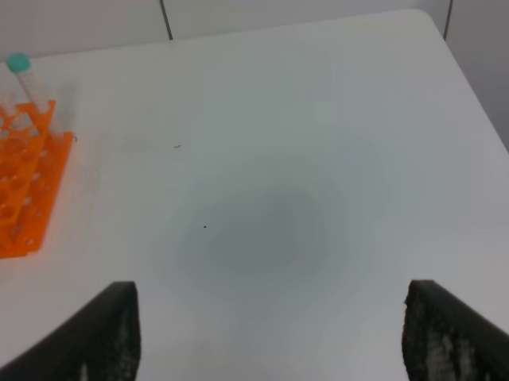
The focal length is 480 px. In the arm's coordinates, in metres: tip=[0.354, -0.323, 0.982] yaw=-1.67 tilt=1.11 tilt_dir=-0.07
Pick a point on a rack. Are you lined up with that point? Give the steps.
Rack: at (24, 182)
Going straight down, the gripper lands: below the picture
Gap right in the picture: about -0.234 m
Gap up in the picture: about 0.257 m
Picture right, in the arm's axes = (cos(yaw), sin(yaw)) = (cos(-1.67), sin(-1.67)) = (-0.099, -0.995)
Picture up, in the arm's axes = (-sin(yaw), cos(yaw)) = (0.995, -0.099)
Move = gap right * picture right + gap up * picture up = -0.234 * (-0.099, -0.995) + 0.257 * (0.995, -0.099) = (0.279, 0.207) m
New position = tip + move = (0.354, -0.323) + (0.279, 0.207) = (0.633, -0.116) m
Length of the move = sqrt(0.279^2 + 0.207^2) = 0.347 m
Lined up (within 0.02 m)? 0.347 >= 0.02, so no
